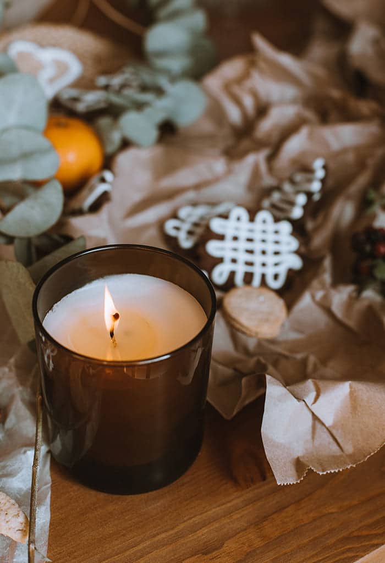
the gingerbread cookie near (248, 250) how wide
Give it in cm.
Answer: 6.3 centimeters
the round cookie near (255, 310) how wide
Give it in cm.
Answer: 3.7 centimeters
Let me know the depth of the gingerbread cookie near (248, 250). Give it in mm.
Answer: 551 millimeters
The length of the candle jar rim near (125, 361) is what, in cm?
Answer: 8.5 centimeters
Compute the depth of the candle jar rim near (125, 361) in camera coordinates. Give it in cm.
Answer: 38.8 centimeters
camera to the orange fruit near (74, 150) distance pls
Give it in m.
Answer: 0.582 meters
